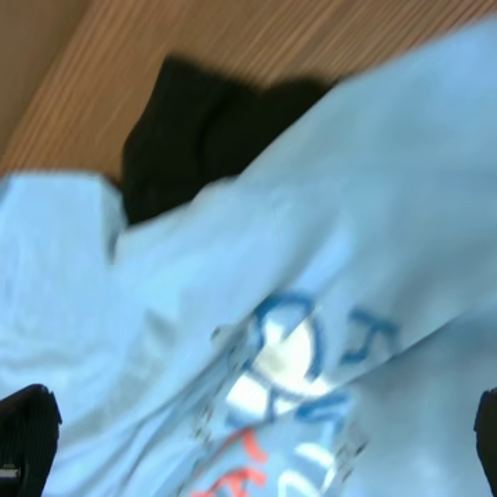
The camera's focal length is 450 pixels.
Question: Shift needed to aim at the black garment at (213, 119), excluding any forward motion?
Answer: 3 centimeters to the left, then 3 centimeters up

